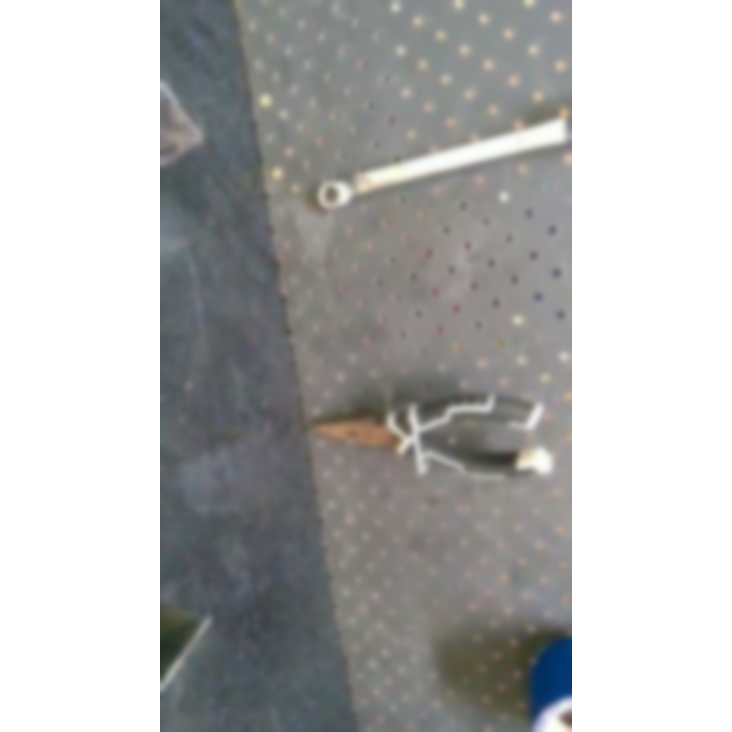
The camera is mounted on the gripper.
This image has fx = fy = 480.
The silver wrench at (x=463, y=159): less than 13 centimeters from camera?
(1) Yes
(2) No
2

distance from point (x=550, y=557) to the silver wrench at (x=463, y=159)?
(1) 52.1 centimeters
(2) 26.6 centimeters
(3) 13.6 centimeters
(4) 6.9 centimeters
2

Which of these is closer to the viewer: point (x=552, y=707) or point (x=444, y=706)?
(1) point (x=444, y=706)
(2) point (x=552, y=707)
2

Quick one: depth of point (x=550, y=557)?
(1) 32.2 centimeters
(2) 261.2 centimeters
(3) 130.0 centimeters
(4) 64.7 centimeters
1

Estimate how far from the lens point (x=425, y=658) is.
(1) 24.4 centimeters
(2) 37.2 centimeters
2

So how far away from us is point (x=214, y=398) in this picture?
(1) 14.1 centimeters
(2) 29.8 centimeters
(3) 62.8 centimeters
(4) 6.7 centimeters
2

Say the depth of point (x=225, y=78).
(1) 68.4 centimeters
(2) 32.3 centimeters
2

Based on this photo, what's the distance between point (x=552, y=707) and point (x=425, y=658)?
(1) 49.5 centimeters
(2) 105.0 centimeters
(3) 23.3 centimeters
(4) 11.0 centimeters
4

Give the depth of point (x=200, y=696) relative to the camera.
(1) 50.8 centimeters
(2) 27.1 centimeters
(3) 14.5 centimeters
2

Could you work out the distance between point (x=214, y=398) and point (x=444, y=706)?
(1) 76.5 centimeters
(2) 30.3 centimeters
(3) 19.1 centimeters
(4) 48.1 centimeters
2

